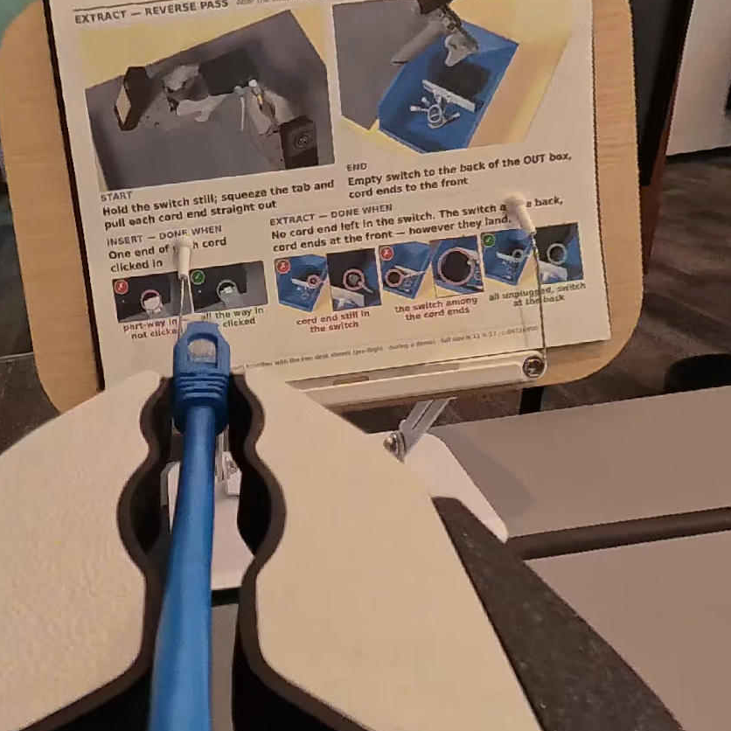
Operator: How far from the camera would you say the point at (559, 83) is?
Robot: 42.7 cm
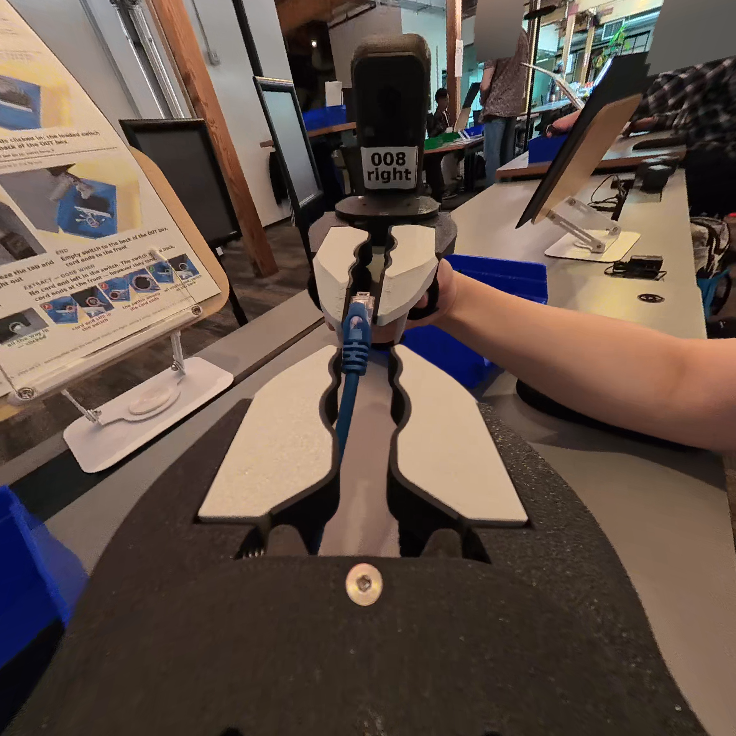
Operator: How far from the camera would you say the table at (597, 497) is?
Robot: 28.3 cm
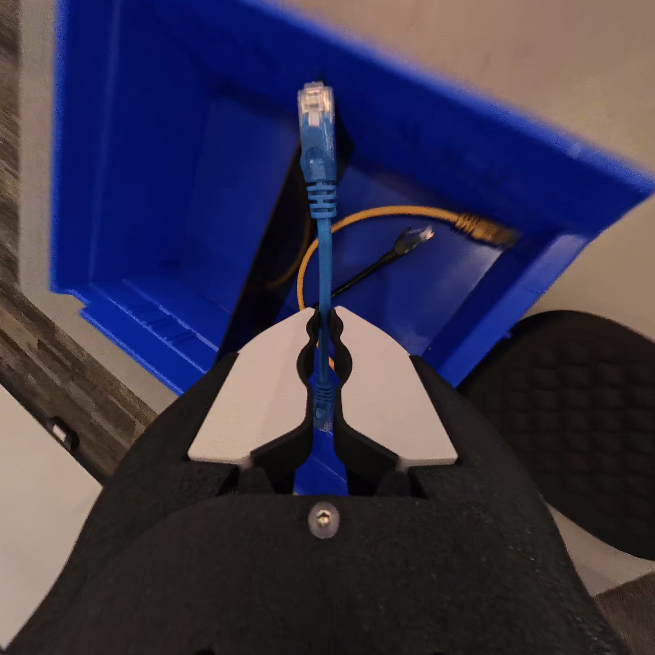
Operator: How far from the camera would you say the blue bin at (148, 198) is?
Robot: 23.4 cm
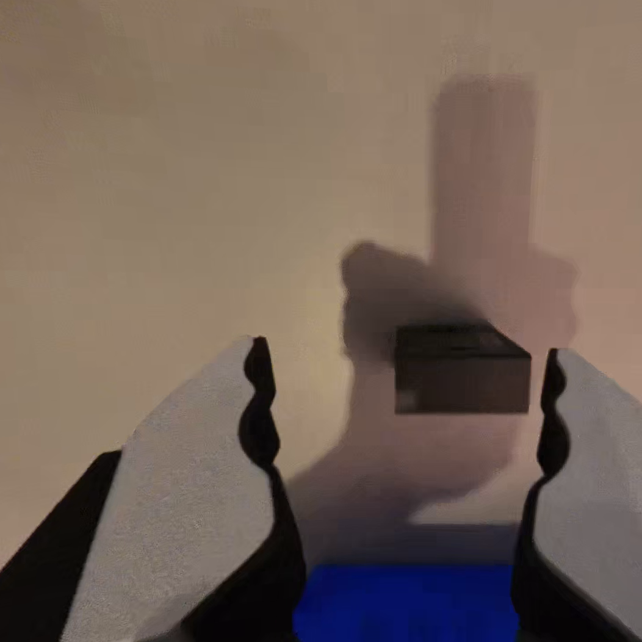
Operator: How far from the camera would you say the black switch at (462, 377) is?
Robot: 18.0 cm
